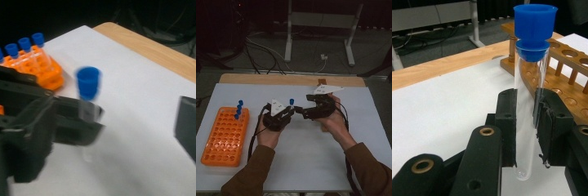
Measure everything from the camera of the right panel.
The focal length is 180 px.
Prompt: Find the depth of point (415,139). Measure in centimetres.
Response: 24

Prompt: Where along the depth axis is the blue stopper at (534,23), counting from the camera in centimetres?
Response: 6

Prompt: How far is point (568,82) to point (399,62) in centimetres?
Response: 154

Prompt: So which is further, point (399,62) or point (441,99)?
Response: point (399,62)

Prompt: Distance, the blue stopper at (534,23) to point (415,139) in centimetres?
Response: 23

